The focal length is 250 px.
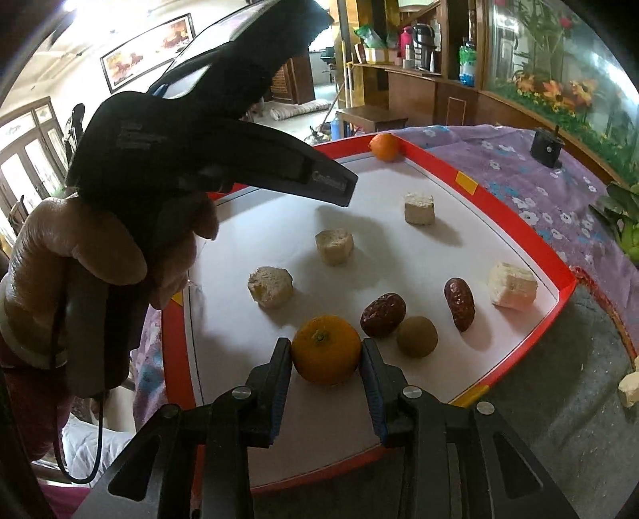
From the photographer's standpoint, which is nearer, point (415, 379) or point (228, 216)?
point (415, 379)

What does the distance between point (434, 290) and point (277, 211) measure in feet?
0.483

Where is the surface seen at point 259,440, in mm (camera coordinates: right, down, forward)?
(-19, 47, 62)

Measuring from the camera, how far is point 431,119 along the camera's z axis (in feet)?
3.604

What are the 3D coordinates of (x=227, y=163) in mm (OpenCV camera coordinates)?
(-28, -36, 63)

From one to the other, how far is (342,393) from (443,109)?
5.020 feet

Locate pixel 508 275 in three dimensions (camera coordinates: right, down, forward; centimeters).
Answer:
(11.2, -0.5, 11.8)

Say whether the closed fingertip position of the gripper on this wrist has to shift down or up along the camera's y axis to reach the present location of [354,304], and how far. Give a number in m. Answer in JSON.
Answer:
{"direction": "up", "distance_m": 0.024}

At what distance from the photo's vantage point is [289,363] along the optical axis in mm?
105

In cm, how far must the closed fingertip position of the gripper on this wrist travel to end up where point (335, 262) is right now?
6.1

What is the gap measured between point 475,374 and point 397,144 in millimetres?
247

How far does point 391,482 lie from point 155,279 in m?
0.144

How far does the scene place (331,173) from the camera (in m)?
0.090

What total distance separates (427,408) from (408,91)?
1665 mm

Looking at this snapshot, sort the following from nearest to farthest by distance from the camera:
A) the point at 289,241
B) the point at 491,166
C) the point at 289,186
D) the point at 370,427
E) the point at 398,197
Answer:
the point at 289,186
the point at 370,427
the point at 289,241
the point at 398,197
the point at 491,166

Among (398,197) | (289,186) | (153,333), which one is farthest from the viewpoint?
(398,197)

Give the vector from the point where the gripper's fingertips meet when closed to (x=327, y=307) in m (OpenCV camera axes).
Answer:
(0.002, -0.022, 0.018)

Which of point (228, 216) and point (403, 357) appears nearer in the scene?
point (403, 357)

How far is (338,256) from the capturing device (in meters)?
0.158

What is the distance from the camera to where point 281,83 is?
2.783 metres

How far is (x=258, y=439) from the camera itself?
62 mm

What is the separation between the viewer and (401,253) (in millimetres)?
166

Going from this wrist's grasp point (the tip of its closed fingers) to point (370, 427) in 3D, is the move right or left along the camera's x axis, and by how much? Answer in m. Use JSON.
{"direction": "right", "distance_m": 0.022}

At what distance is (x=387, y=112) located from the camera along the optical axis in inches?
46.25

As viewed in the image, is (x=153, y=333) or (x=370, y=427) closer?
(x=370, y=427)

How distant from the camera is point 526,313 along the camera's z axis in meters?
0.126

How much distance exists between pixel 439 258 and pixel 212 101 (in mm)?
162
